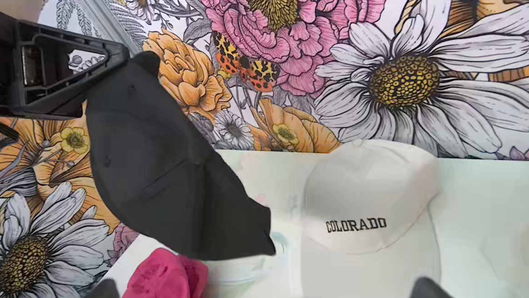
**Question:** Are my fingertips within 8in of the resting black cap near 168,184?
**Answer:** yes

